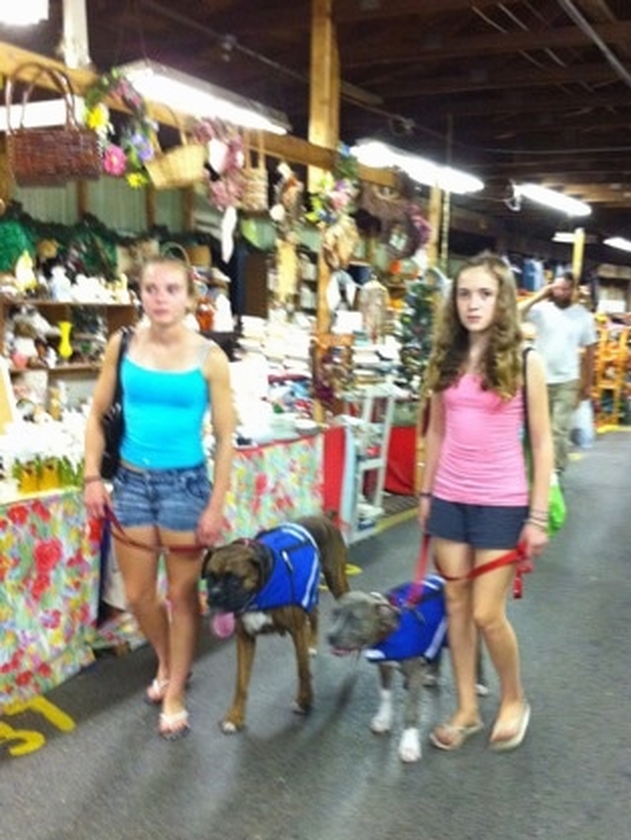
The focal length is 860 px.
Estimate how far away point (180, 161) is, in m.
4.11
